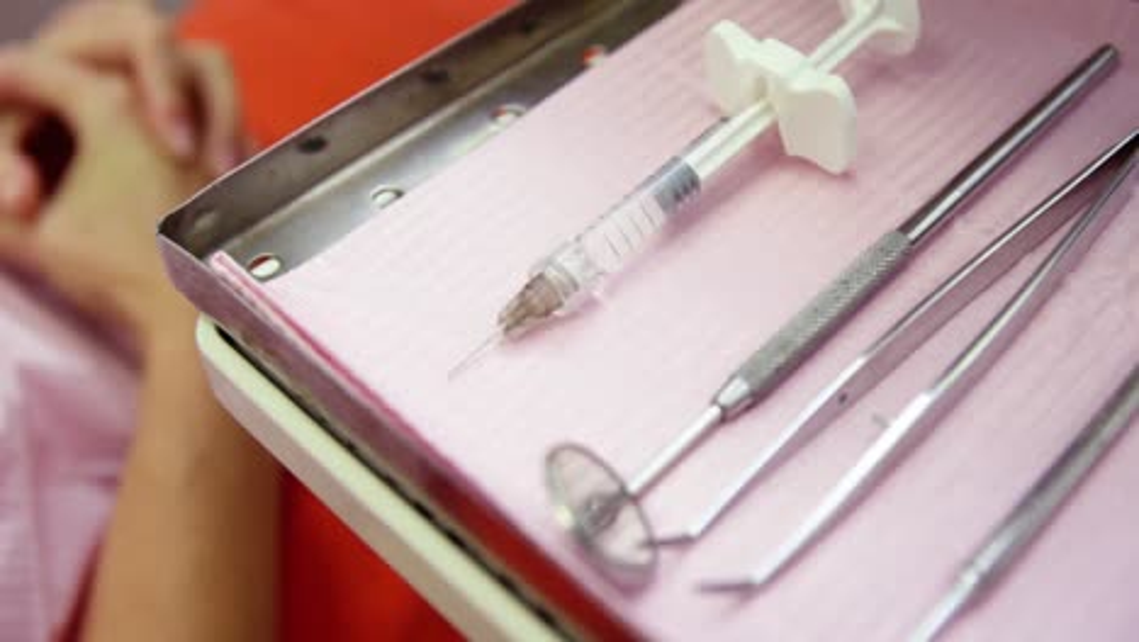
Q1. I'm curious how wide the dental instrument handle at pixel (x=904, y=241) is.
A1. 0.5cm wide.

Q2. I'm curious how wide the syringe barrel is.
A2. 0.9cm wide.

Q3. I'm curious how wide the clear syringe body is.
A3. 0.9cm wide.

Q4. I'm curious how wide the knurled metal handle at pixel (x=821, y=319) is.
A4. 0.6cm wide.

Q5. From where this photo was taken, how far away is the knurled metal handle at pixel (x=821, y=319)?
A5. It's roughly 32.5cm from the lens.

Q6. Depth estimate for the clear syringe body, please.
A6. Looks like 34.2cm.

